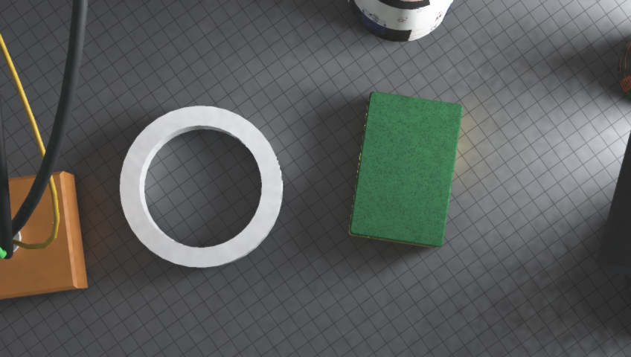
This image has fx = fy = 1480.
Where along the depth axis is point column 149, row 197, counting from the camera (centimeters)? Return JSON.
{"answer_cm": 94.2}
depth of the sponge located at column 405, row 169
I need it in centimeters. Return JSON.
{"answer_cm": 91.1}
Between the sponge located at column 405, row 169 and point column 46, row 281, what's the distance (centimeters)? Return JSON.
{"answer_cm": 22.9}
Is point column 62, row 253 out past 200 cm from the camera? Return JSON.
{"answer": false}
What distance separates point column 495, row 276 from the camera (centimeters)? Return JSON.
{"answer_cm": 93.7}
